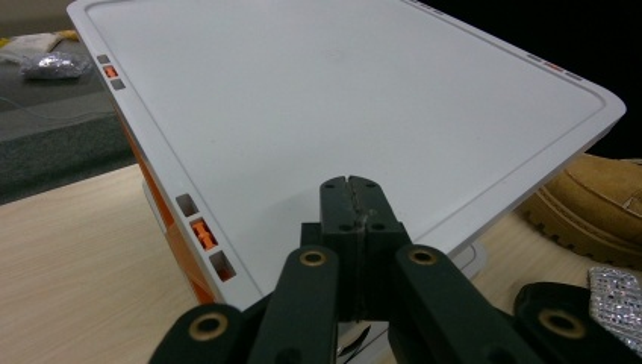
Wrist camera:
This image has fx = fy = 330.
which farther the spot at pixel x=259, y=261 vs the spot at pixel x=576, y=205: the spot at pixel x=576, y=205
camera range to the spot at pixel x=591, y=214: 30 cm
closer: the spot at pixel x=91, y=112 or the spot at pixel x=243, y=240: the spot at pixel x=243, y=240
